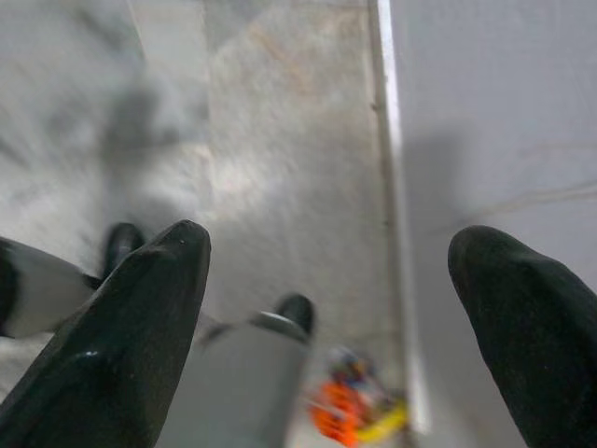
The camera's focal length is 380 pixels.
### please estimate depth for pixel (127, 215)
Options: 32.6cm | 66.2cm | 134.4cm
66.2cm

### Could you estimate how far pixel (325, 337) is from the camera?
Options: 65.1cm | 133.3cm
65.1cm

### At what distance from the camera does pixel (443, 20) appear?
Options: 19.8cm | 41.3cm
41.3cm

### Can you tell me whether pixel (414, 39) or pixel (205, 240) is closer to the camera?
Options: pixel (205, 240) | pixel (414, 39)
pixel (205, 240)

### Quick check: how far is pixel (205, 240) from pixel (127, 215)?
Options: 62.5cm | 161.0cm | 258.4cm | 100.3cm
62.5cm

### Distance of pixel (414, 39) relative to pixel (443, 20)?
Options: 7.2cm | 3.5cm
7.2cm

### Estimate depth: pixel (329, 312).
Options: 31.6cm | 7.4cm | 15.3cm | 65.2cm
65.2cm

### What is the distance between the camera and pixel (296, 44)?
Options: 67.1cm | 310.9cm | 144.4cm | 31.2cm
67.1cm

